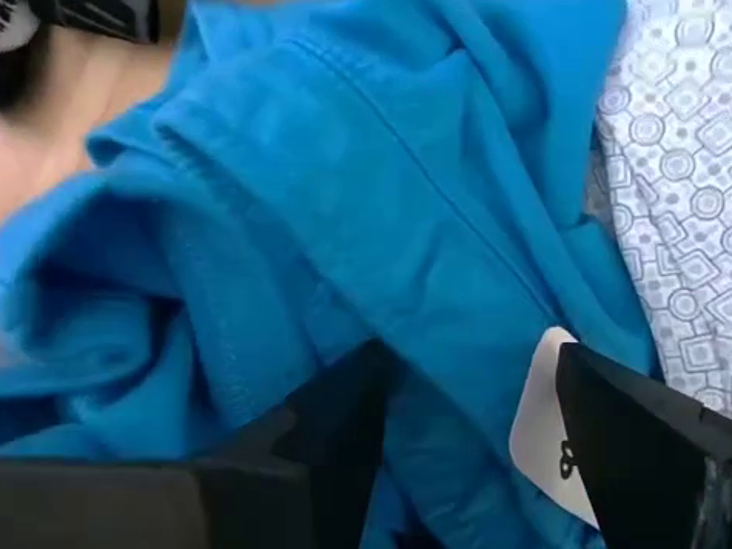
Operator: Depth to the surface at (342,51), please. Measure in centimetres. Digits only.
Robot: 11.5
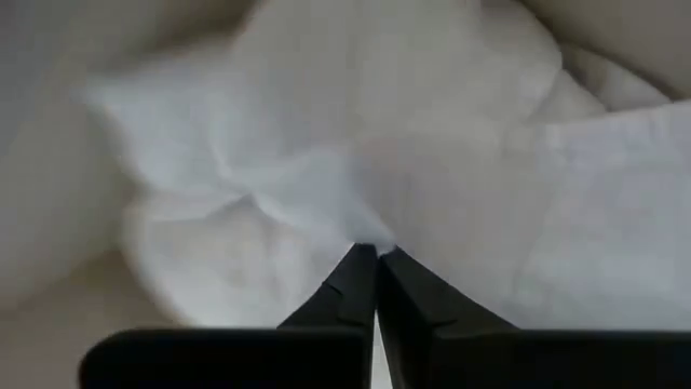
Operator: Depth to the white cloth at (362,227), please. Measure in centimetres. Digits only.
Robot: 13.6
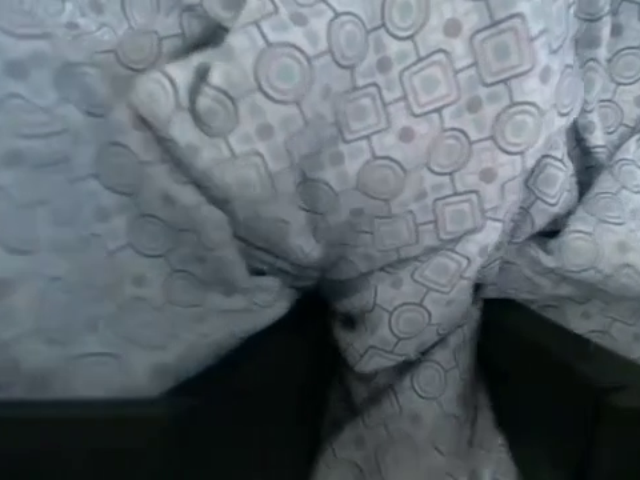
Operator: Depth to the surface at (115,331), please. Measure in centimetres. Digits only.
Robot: 7.6
